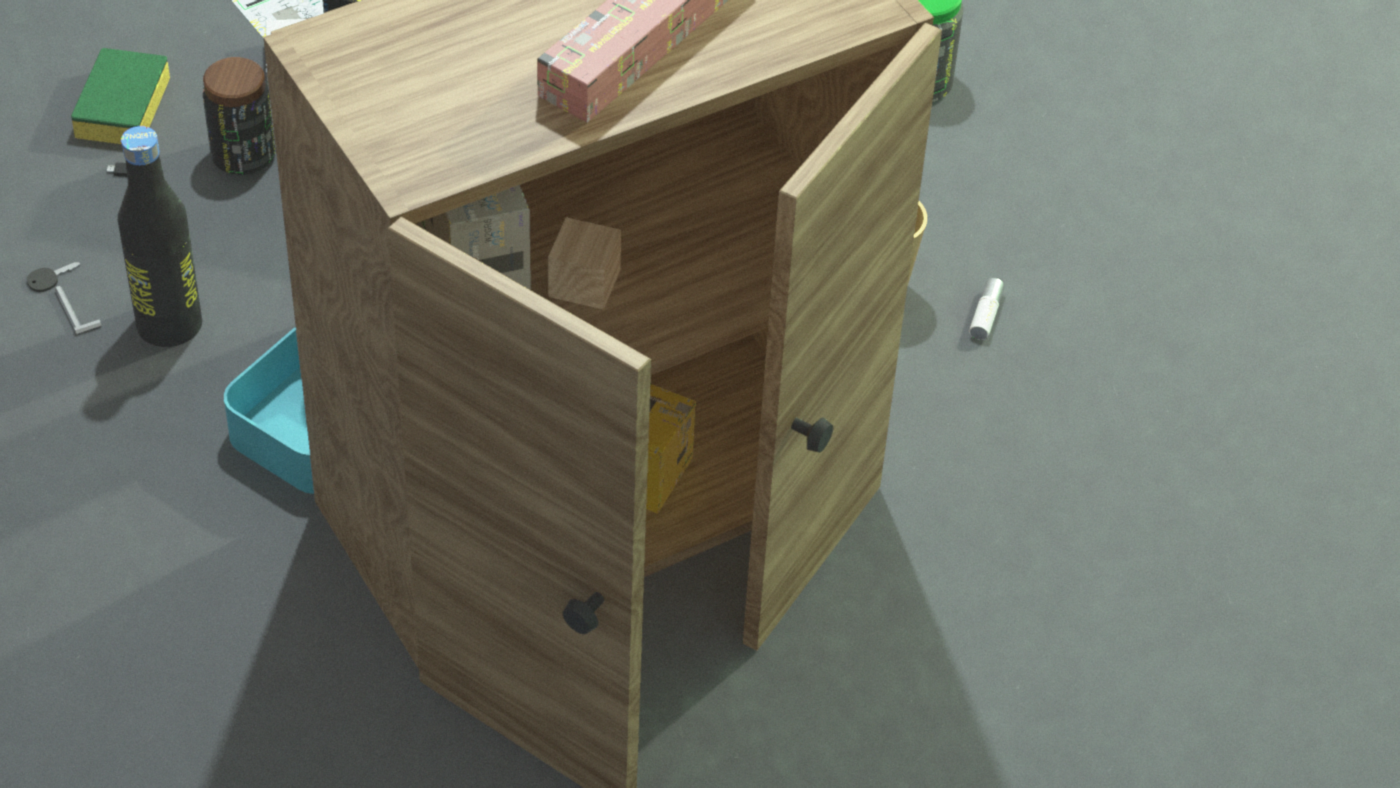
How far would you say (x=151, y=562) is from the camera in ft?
7.58

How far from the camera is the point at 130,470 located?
93.54 inches

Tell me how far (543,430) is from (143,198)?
0.63 m

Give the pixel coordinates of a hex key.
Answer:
[72,315]

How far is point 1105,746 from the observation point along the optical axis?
87.45 inches

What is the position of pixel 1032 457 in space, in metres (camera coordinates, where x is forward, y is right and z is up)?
(2.423, 0.296, -0.056)

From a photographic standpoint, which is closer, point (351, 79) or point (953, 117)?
point (351, 79)

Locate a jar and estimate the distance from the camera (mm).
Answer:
(238, 116), 2558 mm

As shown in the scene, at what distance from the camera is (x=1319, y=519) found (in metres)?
2.39

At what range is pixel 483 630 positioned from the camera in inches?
83.18

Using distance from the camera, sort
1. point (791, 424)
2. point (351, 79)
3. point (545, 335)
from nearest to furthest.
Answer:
point (545, 335)
point (351, 79)
point (791, 424)

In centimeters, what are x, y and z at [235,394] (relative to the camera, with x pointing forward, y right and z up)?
(238.8, -40.7, 0.0)

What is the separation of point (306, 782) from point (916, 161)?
690 mm

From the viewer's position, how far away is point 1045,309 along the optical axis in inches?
100.12

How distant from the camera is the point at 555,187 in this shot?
223.9 centimetres

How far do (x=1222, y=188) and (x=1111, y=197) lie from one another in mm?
112

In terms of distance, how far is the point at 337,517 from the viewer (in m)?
2.31

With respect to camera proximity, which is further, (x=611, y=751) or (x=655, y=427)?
(x=655, y=427)

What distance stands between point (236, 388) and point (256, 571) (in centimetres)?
17.6
